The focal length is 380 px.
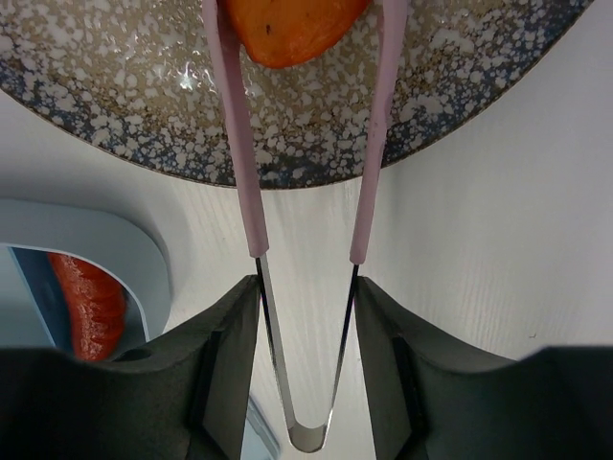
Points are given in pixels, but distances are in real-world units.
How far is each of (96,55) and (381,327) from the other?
0.15m

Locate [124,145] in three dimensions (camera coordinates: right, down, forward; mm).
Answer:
(-82, -39, 164)

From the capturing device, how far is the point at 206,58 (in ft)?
0.50

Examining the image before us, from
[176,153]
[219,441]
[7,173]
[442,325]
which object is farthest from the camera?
[442,325]

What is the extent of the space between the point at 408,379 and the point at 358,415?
276 mm

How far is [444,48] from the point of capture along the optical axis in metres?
0.14

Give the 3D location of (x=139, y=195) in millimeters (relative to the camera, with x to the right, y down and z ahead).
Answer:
(-91, -21, 199)

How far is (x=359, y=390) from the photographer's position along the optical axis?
0.29 metres

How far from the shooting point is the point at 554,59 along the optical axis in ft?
0.50

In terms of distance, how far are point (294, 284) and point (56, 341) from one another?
0.14m

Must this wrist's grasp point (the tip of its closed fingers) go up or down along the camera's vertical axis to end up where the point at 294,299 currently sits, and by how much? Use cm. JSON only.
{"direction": "down", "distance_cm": 2.2}

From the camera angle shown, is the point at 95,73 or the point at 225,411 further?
the point at 95,73

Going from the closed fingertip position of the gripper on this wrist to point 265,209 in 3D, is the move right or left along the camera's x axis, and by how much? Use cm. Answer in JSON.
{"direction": "left", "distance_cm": 2.2}

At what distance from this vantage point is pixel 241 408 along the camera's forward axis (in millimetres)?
112

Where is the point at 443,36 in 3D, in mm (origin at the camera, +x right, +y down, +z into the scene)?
(51, -75, 142)

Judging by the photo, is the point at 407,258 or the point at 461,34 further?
the point at 407,258

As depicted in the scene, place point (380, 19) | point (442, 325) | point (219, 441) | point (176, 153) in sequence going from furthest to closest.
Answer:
point (442, 325) > point (176, 153) > point (380, 19) > point (219, 441)

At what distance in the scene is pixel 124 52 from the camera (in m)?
0.15

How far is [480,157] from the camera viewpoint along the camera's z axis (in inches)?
7.02

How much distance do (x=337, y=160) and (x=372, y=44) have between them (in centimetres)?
4.7

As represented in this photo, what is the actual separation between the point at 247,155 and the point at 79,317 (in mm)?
151

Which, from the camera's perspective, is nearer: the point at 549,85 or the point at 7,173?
the point at 549,85

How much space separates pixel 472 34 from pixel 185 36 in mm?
111

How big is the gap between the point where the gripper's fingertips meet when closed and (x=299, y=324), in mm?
111

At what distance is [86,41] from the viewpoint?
0.15 meters

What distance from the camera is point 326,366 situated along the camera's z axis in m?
0.28

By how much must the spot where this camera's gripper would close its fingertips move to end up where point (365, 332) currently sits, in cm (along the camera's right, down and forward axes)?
(1.9, 1.2, -3.1)
